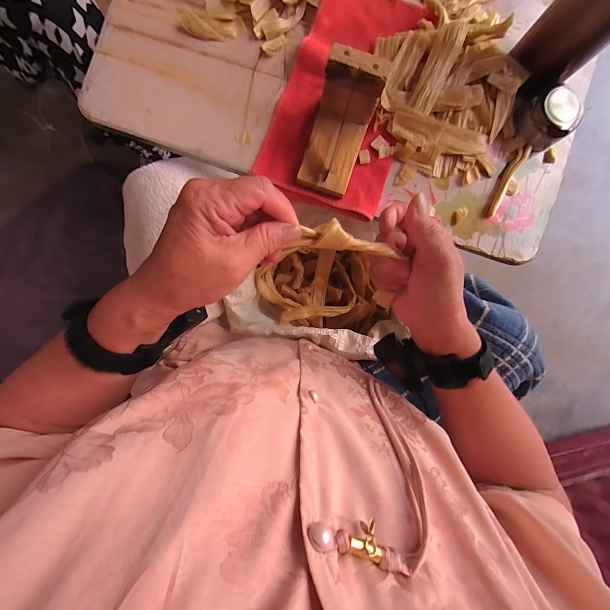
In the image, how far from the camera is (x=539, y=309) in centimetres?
87.5

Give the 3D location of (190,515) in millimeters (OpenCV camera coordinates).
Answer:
(-53, 98, 122)

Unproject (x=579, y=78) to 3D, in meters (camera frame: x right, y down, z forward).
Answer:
(0.361, -0.297, 0.346)

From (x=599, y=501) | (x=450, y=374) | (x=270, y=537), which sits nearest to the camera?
(x=270, y=537)

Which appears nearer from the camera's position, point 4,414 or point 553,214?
point 4,414

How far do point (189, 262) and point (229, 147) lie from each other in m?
0.233

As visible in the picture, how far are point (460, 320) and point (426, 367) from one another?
0.208 ft

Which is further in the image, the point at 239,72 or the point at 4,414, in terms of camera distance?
the point at 239,72

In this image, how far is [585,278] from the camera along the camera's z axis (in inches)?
30.87

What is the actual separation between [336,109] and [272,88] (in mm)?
96

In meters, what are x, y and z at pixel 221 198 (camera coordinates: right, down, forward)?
(-0.051, -0.065, 0.161)

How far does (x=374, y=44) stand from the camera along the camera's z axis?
324mm

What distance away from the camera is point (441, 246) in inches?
8.20

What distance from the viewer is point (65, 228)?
636mm

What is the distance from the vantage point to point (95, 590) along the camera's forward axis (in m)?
0.099

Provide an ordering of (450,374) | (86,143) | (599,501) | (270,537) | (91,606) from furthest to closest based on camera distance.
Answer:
(86,143) > (599,501) > (450,374) > (270,537) > (91,606)

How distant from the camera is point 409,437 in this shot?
22.0 cm

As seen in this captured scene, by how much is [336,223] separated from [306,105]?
0.219 meters

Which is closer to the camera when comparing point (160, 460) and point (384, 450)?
point (160, 460)

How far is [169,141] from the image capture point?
32.2cm

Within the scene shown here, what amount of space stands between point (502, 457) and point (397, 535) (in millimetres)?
169

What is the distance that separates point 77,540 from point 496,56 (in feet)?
1.754

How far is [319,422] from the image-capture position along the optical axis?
199 mm
